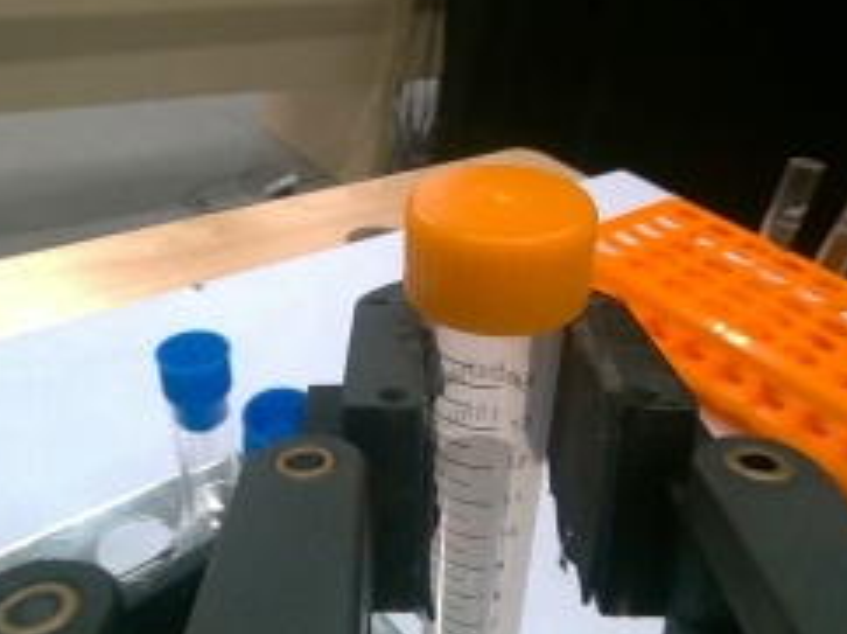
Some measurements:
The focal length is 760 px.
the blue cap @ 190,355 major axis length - 2 cm
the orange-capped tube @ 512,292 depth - 9 cm
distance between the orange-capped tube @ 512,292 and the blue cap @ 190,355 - 10 cm
